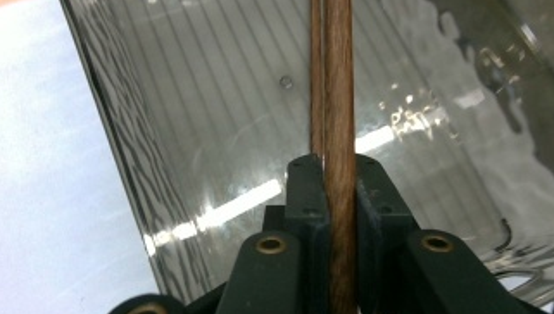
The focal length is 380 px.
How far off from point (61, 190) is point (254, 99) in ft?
0.359

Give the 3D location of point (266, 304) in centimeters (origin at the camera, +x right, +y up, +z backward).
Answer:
(-0.1, -2.3, -5.7)

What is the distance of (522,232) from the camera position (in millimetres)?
180

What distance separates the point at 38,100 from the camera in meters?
0.210

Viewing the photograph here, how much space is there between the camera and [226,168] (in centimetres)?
19.6

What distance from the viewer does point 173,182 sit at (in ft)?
0.638

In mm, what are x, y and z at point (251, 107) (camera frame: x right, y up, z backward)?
(-14, 27, -206)

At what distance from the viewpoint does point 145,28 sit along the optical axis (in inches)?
8.66

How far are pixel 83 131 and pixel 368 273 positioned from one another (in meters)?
0.179

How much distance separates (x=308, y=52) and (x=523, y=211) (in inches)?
5.48

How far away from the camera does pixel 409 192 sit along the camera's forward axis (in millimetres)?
191

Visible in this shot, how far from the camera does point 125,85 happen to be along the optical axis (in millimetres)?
178

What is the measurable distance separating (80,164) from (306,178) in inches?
5.88

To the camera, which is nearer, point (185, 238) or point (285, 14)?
point (185, 238)

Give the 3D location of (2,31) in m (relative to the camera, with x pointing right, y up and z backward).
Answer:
(-0.156, 0.071, -0.223)

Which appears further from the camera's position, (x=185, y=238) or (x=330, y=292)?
(x=185, y=238)

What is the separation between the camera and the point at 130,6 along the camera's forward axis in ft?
0.736

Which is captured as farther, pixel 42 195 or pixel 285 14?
pixel 285 14

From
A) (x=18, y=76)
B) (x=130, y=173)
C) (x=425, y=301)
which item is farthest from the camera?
(x=18, y=76)

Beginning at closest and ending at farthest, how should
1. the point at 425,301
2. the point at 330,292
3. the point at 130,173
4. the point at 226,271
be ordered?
the point at 425,301 → the point at 330,292 → the point at 130,173 → the point at 226,271

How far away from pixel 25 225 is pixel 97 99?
10.7cm

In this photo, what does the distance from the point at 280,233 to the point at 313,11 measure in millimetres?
171

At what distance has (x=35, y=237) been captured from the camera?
0.190 meters
